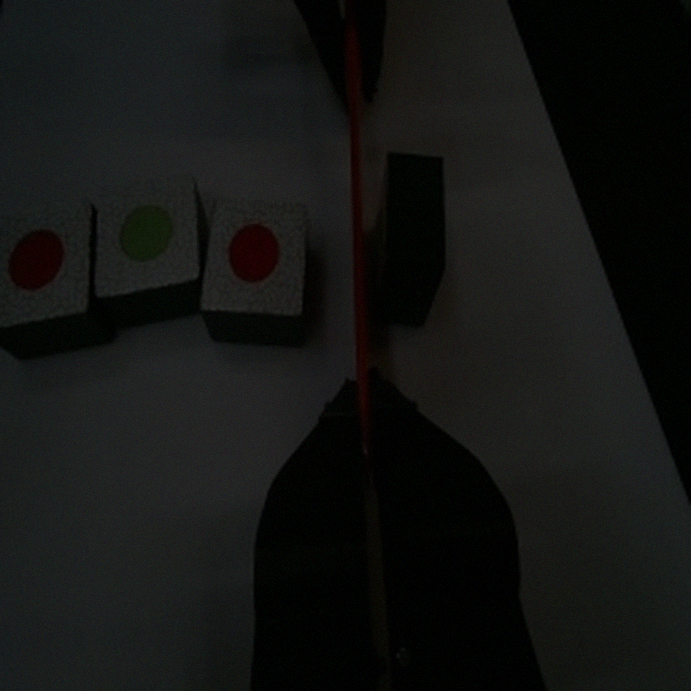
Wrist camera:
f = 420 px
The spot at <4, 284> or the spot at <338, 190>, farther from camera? the spot at <338, 190>
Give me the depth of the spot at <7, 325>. 127 millimetres
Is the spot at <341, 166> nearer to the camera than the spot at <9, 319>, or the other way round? the spot at <9, 319>
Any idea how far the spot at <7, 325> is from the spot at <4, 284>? 11 millimetres
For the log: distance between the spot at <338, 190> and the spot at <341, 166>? 9 millimetres
